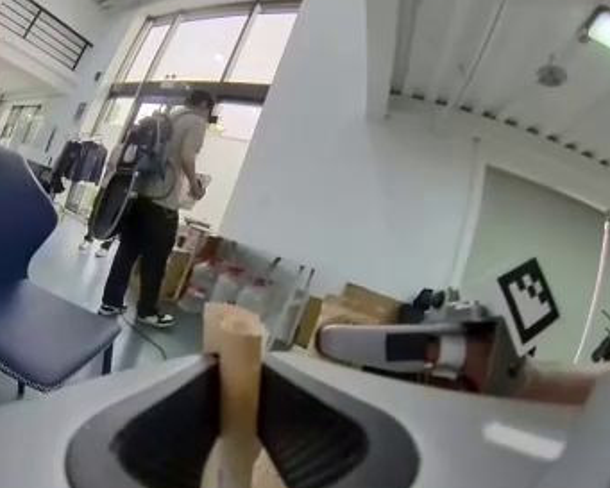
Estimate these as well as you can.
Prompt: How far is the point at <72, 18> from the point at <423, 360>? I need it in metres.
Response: approx. 6.693 metres

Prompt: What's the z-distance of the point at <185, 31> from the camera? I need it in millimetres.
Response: approx. 3519 millimetres

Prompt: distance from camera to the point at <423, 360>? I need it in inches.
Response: approx. 7.4 inches

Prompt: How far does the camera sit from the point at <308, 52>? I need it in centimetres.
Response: approx. 282.6 centimetres

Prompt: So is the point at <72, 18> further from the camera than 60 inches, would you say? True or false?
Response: true

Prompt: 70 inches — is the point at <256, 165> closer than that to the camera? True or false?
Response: false

